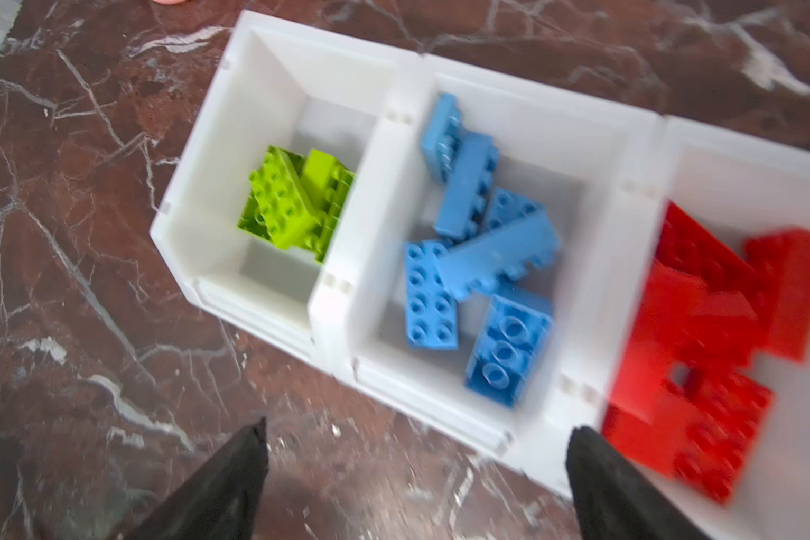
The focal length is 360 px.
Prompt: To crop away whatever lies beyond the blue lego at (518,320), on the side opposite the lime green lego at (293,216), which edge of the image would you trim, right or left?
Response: right

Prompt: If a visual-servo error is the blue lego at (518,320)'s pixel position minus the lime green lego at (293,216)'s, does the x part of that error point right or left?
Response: right

